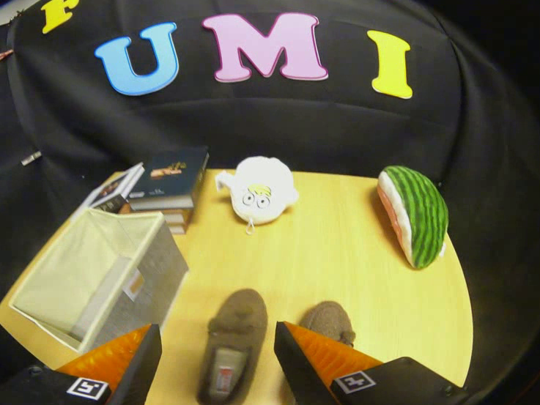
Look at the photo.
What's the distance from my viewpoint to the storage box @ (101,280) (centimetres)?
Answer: 38.8cm
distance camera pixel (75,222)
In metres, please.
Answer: 0.345m
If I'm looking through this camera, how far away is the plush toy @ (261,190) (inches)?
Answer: 20.6in
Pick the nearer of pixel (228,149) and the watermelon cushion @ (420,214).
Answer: the watermelon cushion @ (420,214)
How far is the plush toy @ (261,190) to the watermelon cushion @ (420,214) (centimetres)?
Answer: 34.9cm
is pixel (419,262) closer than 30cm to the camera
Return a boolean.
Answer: false
